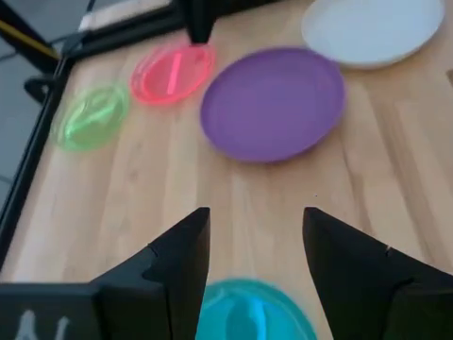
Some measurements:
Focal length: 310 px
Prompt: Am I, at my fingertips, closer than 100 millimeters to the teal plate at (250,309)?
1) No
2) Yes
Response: 1)

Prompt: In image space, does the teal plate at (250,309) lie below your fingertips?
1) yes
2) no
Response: 1)

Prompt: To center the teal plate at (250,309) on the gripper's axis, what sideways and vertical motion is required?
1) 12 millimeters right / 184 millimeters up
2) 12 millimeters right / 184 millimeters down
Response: 2)

